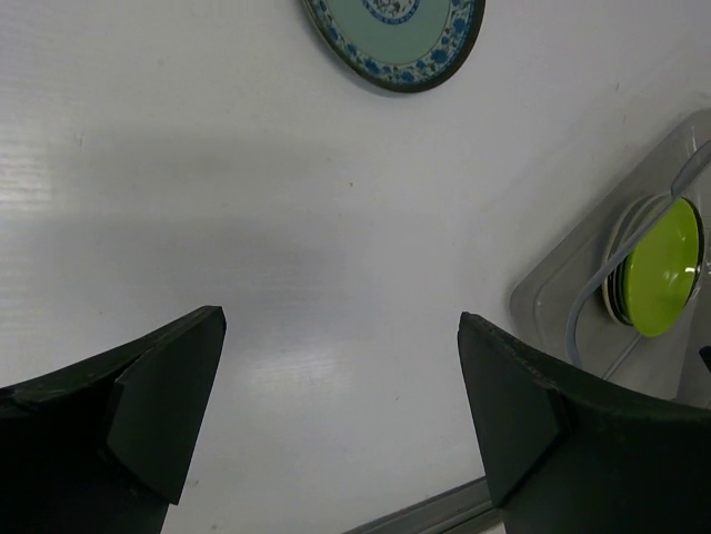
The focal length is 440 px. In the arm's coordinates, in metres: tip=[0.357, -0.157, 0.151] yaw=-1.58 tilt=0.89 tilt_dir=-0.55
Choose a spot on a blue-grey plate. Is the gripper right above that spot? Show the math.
Blue-grey plate: pixel (396, 39)
Spot straight below the gripper: (223, 267)
Gap right in the image ~ 0.120 m
Gap up in the image ~ 0.151 m
Image right, in the arm's axes = (cos(yaw), sin(yaw)) = (cos(-1.58), sin(-1.58)) = (-0.009, -1.000)
Image up, in the arm's axes = (-sin(yaw), cos(yaw)) = (1.000, -0.009)
Move = gap right * image right + gap up * image up = 0.120 * (-0.009, -1.000) + 0.151 * (1.000, -0.009) = (0.150, -0.121) m
Goal = tip + move = (0.357, -0.157) + (0.150, -0.121) = (0.507, -0.278) m
Distance to move = sqrt(0.150**2 + (-0.121)**2) = 0.193 m
Lined up (within 0.02 m)? 0.193 >= 0.02, so no
